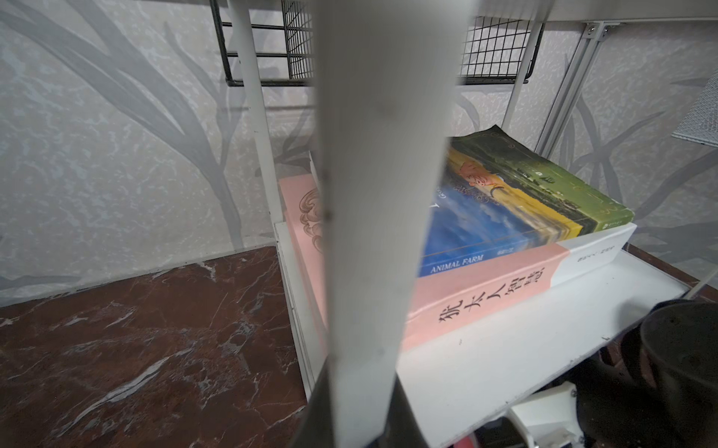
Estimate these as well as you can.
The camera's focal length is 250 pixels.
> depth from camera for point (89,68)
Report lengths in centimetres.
Roughly 30.6 cm from the viewpoint.
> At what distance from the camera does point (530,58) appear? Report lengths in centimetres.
Depth: 27.8 cm.
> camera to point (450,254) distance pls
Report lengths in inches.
5.6 in.
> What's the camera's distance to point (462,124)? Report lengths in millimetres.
Looks like 578 mm.
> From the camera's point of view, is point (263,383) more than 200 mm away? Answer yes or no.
yes
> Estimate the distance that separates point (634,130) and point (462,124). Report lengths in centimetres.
About 36.4 cm.
